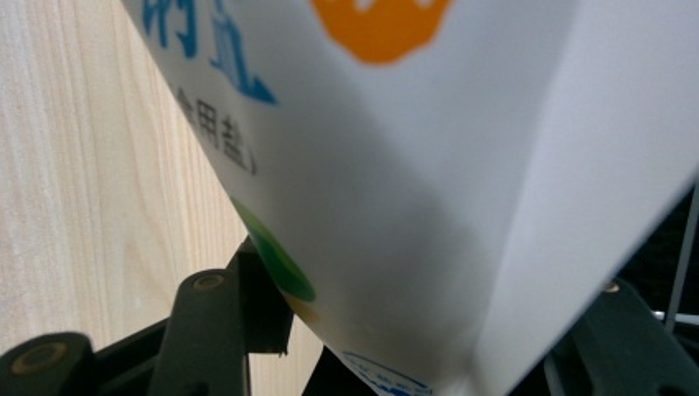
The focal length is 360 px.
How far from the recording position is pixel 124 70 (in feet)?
0.603

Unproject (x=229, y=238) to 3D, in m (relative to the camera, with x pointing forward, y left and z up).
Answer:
(0.286, 0.095, -0.033)

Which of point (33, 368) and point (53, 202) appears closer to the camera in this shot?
point (33, 368)

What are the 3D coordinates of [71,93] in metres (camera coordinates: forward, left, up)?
(0.158, 0.123, 0.046)

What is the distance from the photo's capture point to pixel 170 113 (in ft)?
0.713

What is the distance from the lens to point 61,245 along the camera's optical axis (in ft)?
0.509

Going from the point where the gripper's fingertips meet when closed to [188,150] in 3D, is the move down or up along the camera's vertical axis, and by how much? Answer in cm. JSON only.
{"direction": "up", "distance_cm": 3.7}

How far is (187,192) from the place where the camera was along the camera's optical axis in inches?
9.20

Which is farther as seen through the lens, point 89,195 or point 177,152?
point 177,152

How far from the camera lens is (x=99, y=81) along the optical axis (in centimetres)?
17.0

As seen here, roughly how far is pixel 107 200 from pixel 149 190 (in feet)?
0.090

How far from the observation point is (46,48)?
0.483 feet

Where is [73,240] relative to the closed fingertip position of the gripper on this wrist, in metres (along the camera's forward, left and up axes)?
(0.048, 0.133, -0.013)

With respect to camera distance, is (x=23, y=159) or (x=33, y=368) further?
(x=23, y=159)

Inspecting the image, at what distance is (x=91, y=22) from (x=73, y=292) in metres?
0.125

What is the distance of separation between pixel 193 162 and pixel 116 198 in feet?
0.210

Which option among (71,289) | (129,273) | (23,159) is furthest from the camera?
(129,273)

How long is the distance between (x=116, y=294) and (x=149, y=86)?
11.4 centimetres

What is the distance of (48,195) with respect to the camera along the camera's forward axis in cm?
14.9

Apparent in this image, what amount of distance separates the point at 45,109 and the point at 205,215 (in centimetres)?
11.9

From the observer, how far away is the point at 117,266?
18.3cm

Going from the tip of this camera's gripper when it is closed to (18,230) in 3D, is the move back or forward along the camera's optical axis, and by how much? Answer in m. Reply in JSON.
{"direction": "forward", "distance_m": 0.027}

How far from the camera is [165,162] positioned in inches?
8.44

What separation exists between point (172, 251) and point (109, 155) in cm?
7.1

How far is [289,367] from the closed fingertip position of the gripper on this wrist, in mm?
365

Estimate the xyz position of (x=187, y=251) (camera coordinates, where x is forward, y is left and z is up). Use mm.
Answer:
(235, 106, -36)

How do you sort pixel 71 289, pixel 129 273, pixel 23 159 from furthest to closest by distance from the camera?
pixel 129 273 → pixel 71 289 → pixel 23 159
